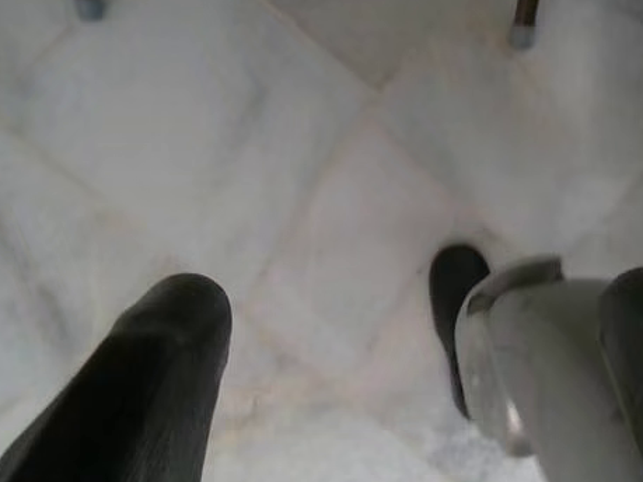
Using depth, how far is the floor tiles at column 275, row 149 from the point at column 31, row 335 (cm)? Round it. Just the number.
34
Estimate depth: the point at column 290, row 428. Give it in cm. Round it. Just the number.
60
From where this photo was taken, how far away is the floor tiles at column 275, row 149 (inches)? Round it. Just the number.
23
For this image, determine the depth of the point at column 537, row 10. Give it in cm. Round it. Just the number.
52
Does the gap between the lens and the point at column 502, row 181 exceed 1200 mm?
No.
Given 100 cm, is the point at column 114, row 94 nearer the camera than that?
Yes.
